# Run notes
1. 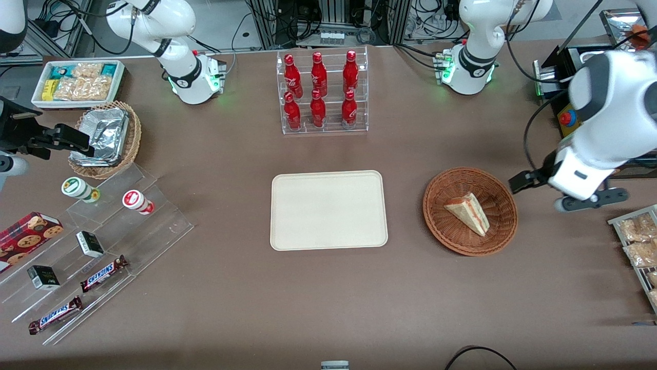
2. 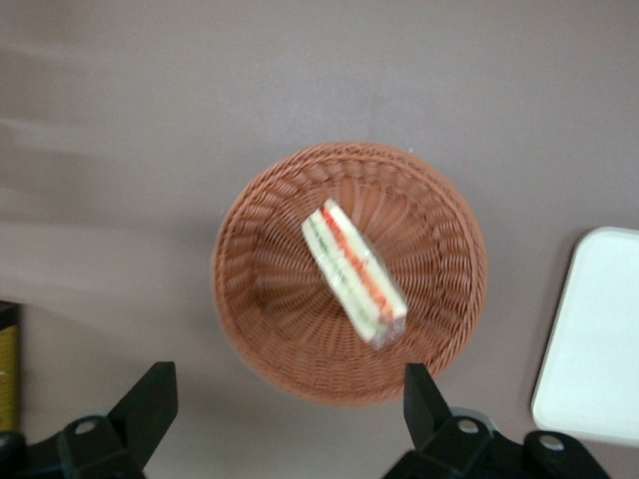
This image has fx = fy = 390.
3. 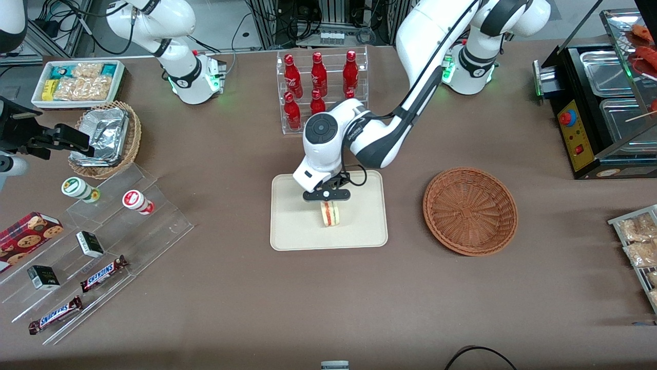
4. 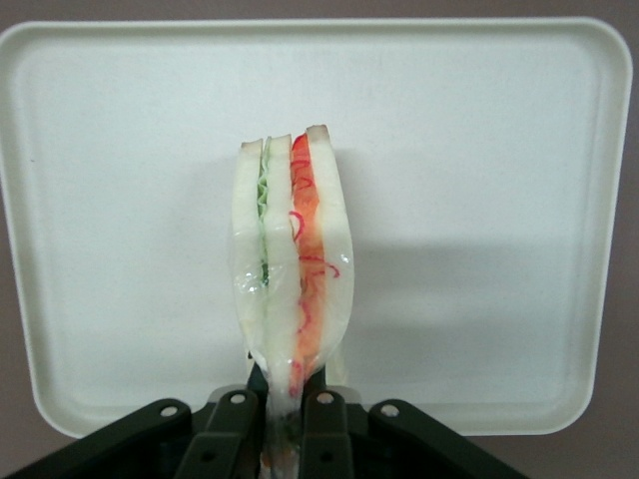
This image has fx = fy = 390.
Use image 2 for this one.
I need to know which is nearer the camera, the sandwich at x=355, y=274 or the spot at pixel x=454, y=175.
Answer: The sandwich at x=355, y=274
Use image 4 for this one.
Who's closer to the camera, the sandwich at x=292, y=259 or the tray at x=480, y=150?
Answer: The sandwich
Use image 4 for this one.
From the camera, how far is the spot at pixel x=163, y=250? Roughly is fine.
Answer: 253 millimetres
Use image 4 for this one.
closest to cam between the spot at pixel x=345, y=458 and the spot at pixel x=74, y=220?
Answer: The spot at pixel x=345, y=458
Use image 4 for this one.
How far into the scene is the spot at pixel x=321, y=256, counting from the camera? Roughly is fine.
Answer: 147 millimetres
